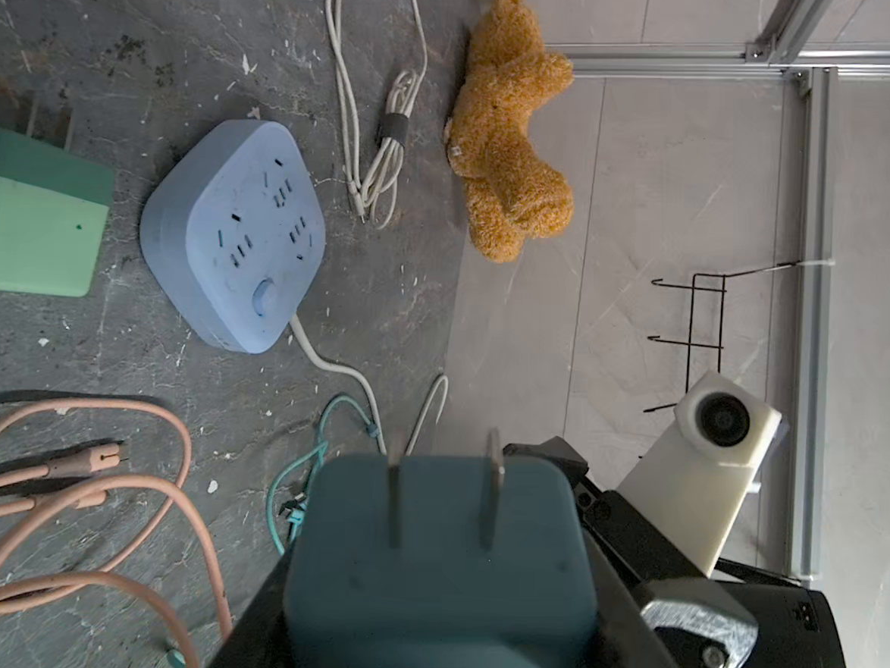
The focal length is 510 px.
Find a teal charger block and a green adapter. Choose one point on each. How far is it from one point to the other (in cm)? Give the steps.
Teal charger block: at (439, 631), depth ≈ 6.6 cm
Green adapter: at (20, 199), depth ≈ 15.6 cm
Offset in the image plane ≈ 14.5 cm
Depth offset = 15.6 - 6.6 = 9.0 cm
Distance = sqrt(offset in the image plane^2 + depth offset^2) = sqrt(14.5^2 + 9.0^2) = 17.1 cm
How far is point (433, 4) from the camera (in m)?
0.537
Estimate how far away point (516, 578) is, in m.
0.070
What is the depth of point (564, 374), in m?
0.744
